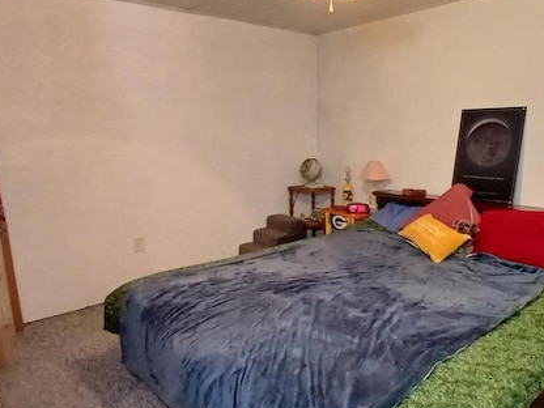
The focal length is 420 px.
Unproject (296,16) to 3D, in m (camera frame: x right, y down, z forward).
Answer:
(0.22, -1.61, 3.64)

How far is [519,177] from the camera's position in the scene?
2.84m

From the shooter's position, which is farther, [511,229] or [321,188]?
[321,188]

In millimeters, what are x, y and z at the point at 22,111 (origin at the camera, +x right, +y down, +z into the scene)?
(-1679, -627, 3142)

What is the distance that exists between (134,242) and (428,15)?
9.95 feet

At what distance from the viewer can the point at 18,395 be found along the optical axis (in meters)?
2.42

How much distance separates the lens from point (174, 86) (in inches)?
145

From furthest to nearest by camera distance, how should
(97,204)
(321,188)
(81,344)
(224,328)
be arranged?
(321,188) > (97,204) > (81,344) > (224,328)

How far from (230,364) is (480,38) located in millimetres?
2842

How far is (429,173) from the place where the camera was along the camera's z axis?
341cm

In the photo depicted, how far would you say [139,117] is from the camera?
3554 mm

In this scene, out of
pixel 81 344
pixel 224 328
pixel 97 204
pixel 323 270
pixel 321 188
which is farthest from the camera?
pixel 321 188

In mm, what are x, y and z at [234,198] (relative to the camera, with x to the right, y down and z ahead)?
(-337, -53, 4113)

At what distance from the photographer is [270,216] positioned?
423 centimetres

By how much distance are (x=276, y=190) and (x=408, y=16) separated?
2.02 metres

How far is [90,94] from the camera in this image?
334 cm

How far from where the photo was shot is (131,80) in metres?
3.48

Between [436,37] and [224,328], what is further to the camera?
[436,37]

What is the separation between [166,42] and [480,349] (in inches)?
127

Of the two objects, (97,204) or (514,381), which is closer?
(514,381)

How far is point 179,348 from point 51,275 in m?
2.00

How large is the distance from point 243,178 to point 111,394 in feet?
7.39

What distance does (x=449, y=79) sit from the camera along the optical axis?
3.19m
